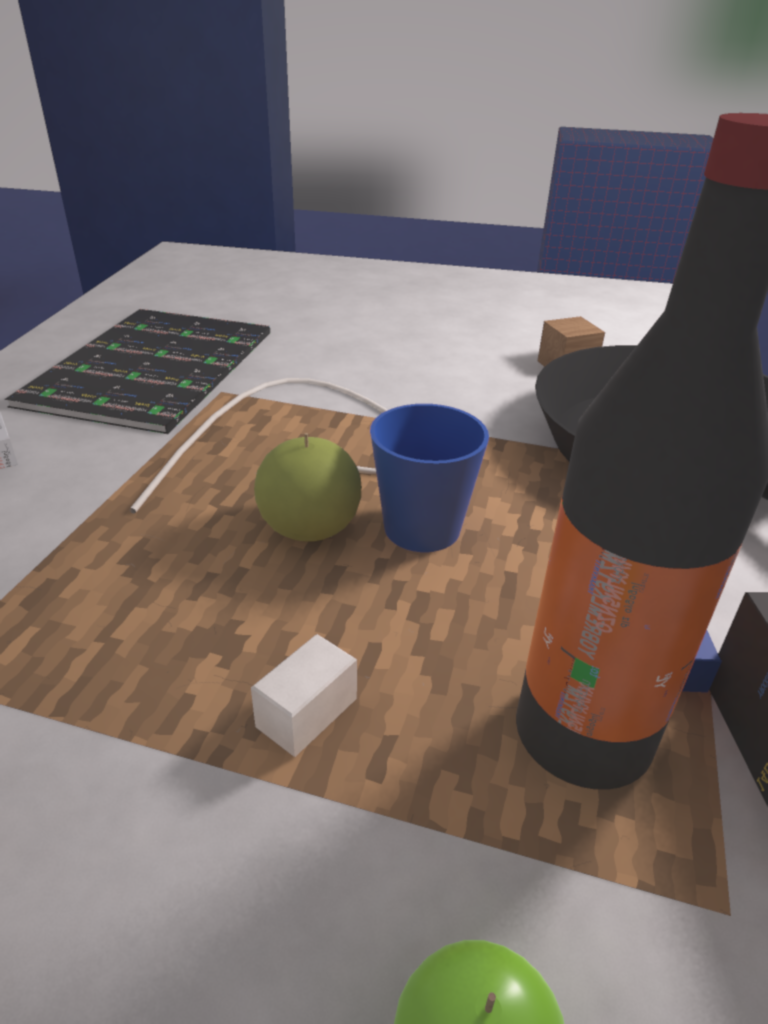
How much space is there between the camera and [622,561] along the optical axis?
288 mm

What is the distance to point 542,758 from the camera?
0.38 metres

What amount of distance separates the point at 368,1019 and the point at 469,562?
0.29m

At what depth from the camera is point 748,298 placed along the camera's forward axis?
242 millimetres

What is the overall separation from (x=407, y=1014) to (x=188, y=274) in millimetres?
940

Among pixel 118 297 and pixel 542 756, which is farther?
pixel 118 297

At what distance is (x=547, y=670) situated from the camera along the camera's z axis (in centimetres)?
35.0

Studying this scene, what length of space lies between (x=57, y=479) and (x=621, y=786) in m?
0.47

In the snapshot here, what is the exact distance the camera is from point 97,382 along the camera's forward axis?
2.316ft

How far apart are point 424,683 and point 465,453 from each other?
17.9 centimetres

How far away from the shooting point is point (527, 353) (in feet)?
2.67

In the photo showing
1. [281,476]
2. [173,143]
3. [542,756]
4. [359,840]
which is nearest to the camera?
[359,840]

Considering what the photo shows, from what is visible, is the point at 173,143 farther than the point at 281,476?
Yes

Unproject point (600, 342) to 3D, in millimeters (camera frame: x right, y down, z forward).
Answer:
(226, -177, 753)

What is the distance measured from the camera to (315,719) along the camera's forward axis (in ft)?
1.25

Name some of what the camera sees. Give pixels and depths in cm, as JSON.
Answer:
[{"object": "book", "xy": [142, 371], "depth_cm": 72.8}, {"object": "block", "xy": [304, 694], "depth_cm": 37.2}]

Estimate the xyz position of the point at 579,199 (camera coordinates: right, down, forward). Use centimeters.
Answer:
(42.5, -68.0, 156.9)

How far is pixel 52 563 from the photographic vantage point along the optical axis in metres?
0.50
